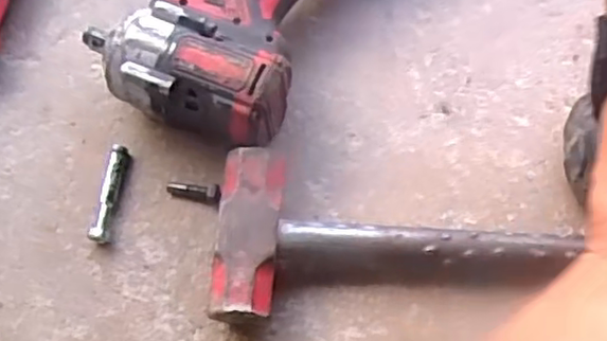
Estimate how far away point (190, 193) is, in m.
0.463
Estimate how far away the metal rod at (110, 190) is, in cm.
46.6
